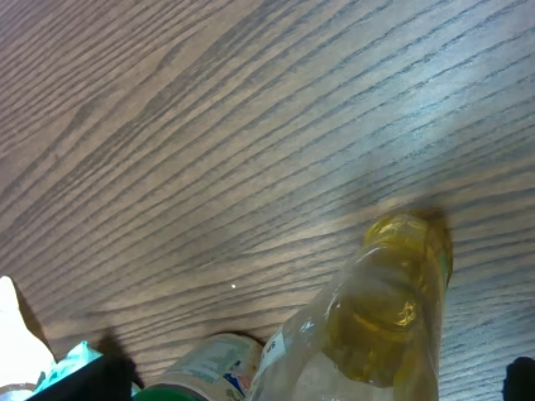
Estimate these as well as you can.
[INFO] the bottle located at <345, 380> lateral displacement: right: 0.4 centimeters
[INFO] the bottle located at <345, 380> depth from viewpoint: 8.2 centimeters
